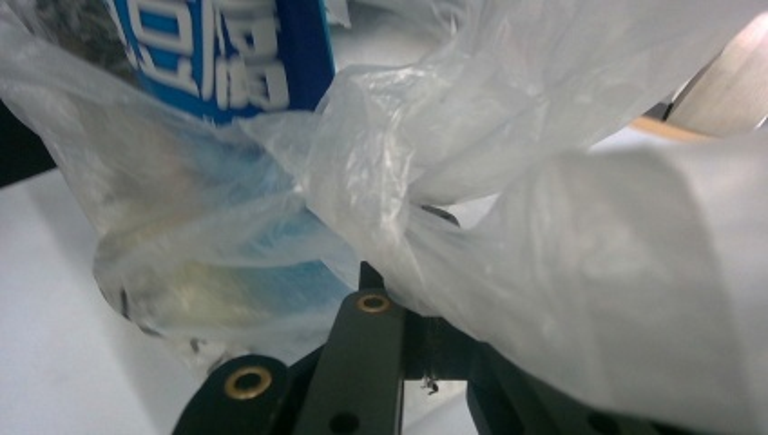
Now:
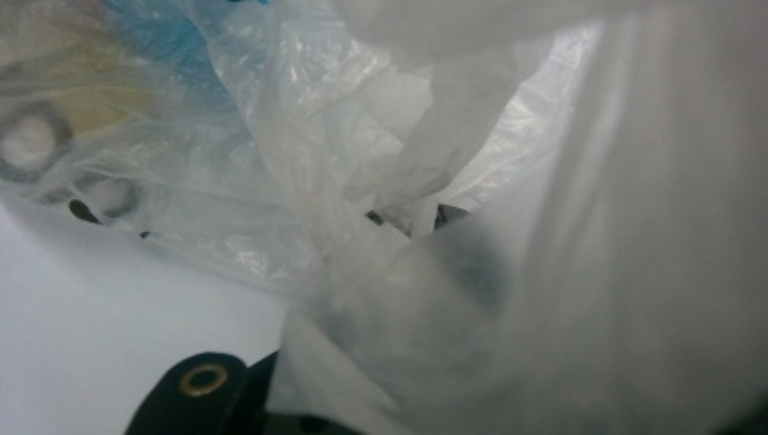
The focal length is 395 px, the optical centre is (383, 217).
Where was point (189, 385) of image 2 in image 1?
on the gripper
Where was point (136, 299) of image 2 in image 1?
out of view
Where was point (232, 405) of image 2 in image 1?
on the gripper
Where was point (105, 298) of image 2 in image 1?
out of view
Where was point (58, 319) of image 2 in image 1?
out of view
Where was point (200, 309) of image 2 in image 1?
out of view
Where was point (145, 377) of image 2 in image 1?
out of view
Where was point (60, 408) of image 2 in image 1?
out of view
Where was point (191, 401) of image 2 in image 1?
on the gripper
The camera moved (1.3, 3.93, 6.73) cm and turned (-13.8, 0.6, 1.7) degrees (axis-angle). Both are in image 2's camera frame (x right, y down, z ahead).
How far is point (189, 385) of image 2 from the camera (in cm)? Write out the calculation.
Same point in image 1: it moves with the camera, so can't triangulate
Depth by eye ~ 5.5 cm
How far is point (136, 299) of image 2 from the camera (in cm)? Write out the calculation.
Same point in image 1: out of view, so can't triangulate
Depth by eye ~ 11.8 cm
